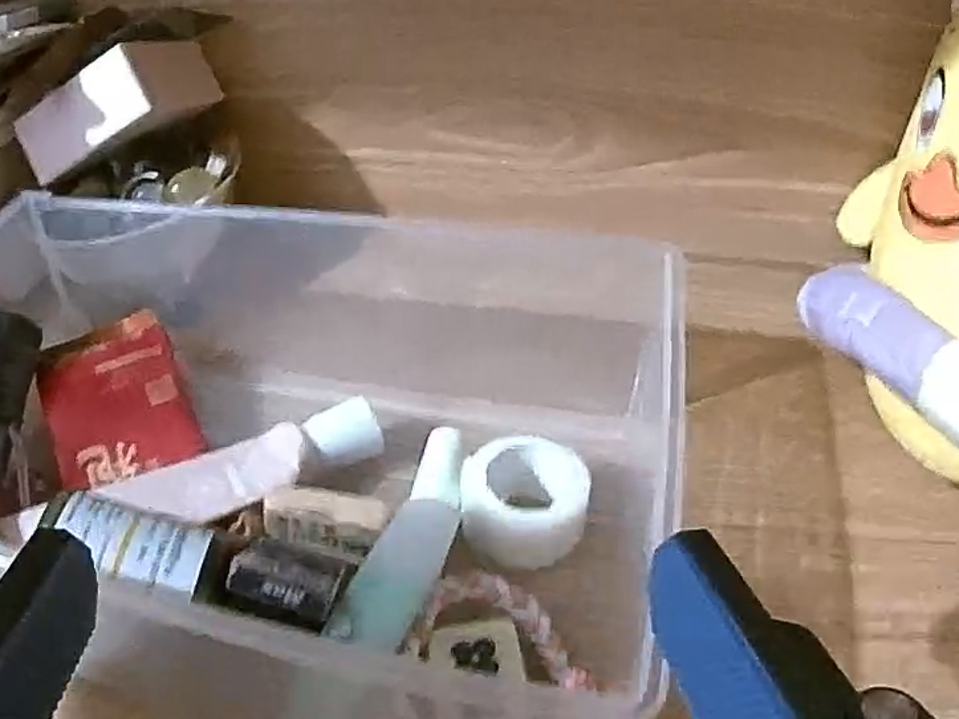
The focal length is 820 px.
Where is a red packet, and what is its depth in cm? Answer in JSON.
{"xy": [120, 415], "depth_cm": 28.9}
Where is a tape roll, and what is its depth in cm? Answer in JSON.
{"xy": [517, 536], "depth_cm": 23.4}
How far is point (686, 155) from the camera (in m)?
0.342
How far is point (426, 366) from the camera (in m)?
0.308
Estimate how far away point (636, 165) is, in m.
0.353
